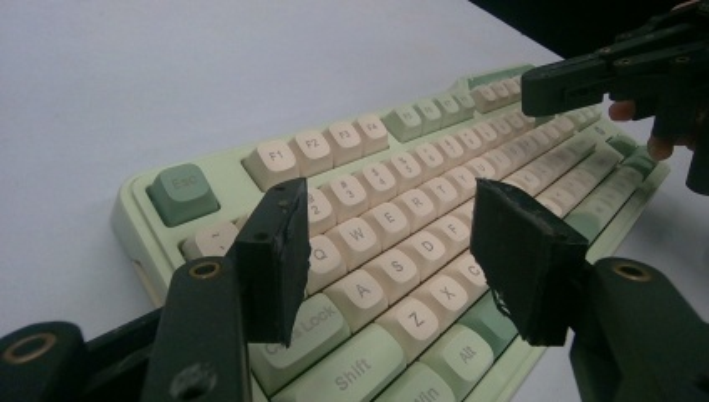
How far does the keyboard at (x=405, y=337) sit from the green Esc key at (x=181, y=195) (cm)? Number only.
8.9
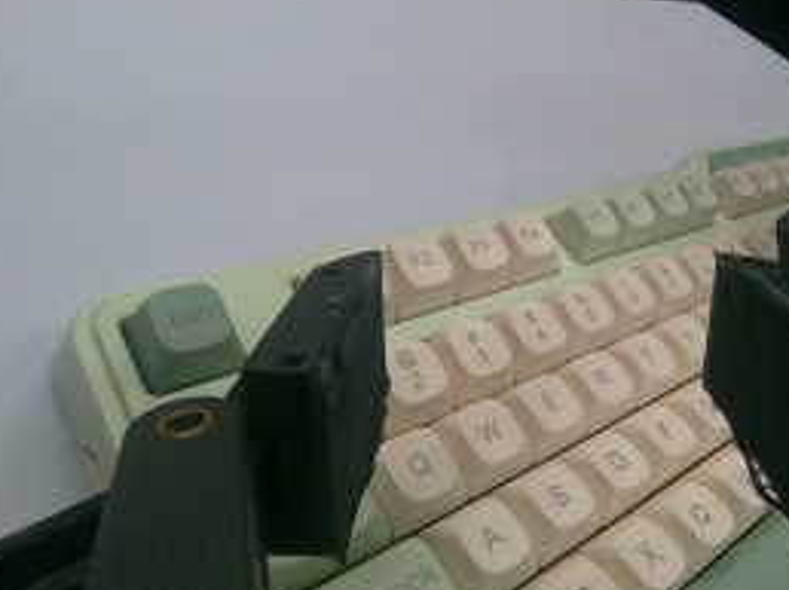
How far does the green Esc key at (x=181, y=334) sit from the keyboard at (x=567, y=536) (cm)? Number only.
8.5
